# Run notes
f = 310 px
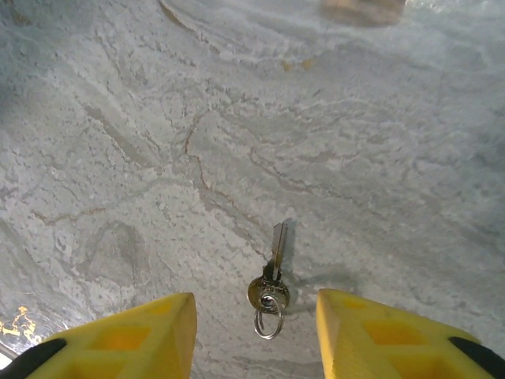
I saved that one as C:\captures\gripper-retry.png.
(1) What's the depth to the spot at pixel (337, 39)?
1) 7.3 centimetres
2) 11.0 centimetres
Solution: 2)
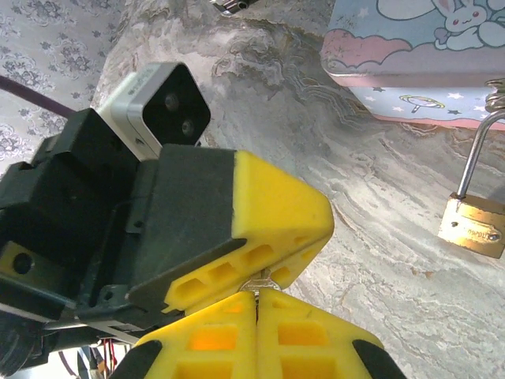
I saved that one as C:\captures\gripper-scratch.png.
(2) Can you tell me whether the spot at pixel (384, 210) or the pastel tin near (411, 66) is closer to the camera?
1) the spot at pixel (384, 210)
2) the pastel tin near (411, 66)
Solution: 2)
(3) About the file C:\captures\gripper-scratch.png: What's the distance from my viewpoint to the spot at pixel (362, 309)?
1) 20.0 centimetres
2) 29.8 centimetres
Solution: 1)
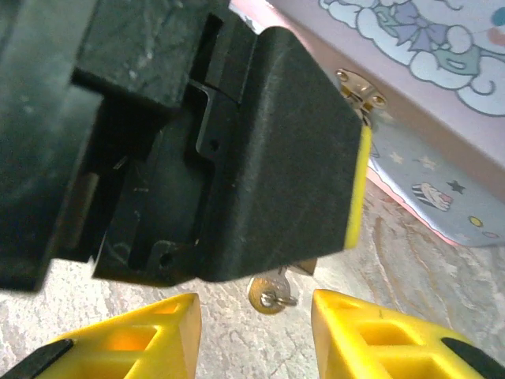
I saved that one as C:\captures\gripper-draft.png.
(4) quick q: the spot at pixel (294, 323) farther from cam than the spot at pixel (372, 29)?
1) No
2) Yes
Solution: 2)
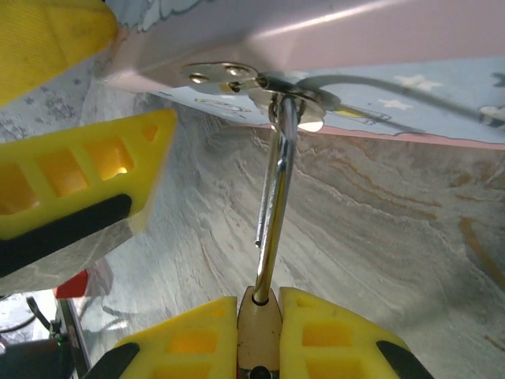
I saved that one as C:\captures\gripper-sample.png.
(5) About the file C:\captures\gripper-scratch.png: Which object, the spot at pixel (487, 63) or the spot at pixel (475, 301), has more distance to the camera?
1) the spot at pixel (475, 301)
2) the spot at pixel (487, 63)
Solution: 1)
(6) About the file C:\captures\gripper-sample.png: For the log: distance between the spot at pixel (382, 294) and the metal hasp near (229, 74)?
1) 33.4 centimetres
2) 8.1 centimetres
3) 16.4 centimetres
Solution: 2)
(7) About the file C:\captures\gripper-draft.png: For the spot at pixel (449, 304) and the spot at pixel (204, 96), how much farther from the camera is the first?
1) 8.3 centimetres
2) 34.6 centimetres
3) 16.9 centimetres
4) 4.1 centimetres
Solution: 1)
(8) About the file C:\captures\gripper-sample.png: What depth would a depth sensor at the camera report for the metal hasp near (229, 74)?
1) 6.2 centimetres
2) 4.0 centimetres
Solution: 1)
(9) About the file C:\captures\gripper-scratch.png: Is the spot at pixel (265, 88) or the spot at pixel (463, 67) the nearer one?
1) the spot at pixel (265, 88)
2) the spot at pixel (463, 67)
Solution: 2)
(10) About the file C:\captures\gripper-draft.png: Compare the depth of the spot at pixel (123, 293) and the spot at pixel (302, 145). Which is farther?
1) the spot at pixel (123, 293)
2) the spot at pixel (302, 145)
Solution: 1)
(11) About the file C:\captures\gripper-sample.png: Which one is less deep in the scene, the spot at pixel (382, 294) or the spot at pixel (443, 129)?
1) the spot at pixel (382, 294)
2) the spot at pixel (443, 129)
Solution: 2)
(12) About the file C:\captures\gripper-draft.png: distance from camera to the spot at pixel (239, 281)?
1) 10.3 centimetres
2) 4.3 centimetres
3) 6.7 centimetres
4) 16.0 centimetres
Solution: 4)
